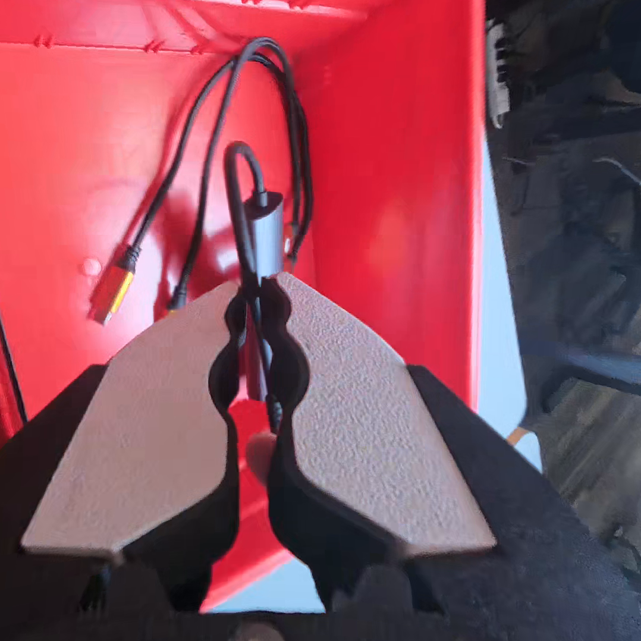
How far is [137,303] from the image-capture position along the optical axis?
0.742 ft

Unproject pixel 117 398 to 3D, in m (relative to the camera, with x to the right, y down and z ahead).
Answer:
(-0.037, 0.014, 0.083)

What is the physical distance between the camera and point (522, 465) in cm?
8.0

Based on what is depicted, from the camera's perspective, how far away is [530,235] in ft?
5.955

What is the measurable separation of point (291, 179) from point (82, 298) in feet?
0.432

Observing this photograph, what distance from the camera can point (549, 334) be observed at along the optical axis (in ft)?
6.703

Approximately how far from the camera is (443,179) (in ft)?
0.726

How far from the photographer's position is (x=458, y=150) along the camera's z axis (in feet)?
0.697

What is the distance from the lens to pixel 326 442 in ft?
0.260

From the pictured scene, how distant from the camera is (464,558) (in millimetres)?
66

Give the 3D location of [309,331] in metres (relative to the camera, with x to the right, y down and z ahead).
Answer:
(-0.003, 0.002, 0.106)

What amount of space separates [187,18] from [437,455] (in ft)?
0.634

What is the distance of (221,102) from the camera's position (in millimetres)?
227

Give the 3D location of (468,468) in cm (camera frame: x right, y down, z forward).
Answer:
(2.2, 2.3, 7.8)
